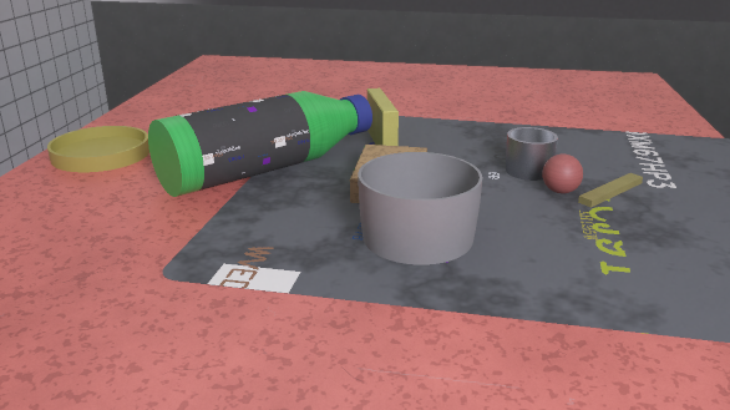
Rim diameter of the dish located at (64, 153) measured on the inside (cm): 7
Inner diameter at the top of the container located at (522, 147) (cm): 3
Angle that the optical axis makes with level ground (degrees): 26
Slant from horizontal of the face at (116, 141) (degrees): 2
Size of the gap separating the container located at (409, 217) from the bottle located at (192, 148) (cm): 9
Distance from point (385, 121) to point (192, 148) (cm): 15
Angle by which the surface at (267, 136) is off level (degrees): 71
